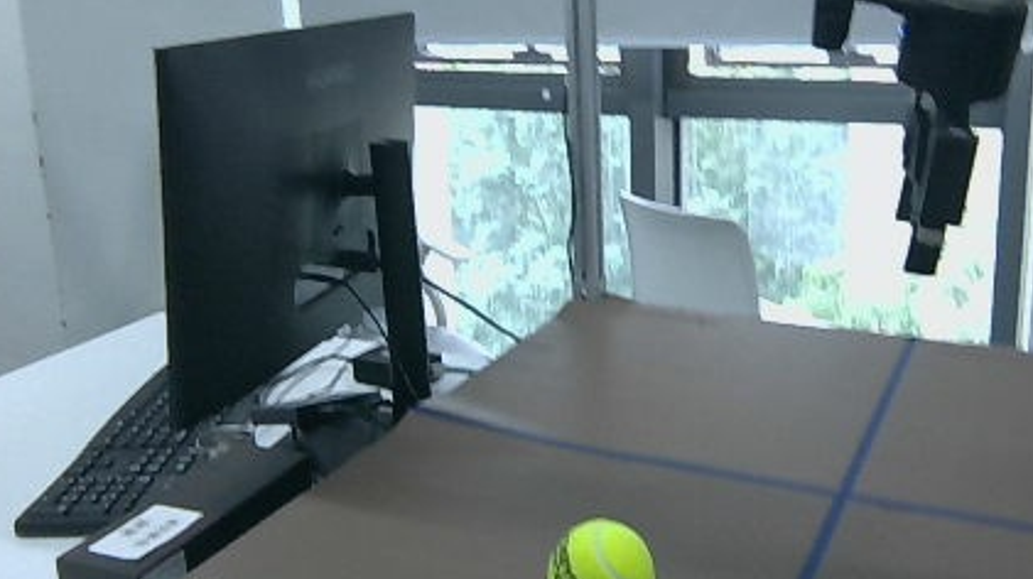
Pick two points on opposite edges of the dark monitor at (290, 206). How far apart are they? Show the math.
True size ≈ 31.1 cm
Opposite edges: (283, 29), (296, 355)
Size in the image = √((296 - 283)² + (355 - 29)²) = 326 px
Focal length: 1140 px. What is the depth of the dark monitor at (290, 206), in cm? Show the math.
Depth = focal length × true size / size in the image = 1140 × 31.1 / 326 = 108.8 cm
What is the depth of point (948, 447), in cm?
97.0
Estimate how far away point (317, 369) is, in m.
1.383
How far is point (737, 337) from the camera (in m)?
1.234
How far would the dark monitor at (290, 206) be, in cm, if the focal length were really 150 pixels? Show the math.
Depth = focal length × true size / size in the image = 150 × 31.1 / 326 = 14.3 cm
